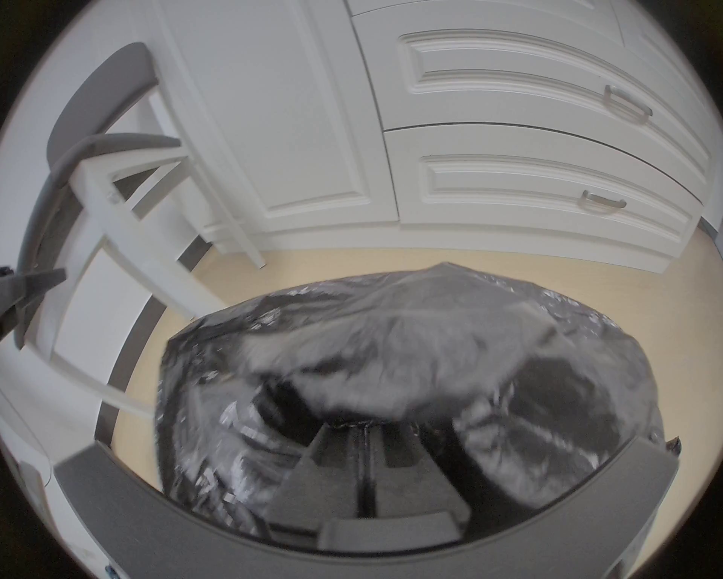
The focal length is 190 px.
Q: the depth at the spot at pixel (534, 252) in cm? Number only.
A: 33.6
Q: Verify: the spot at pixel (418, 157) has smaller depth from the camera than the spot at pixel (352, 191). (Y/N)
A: Y
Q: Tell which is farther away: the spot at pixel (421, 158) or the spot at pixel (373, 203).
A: spot at pixel (373, 203)
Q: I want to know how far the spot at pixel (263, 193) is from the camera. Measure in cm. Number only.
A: 41.8
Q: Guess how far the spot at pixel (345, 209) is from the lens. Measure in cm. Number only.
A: 40.1
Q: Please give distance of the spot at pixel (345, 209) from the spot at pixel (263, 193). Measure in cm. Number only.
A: 21.5
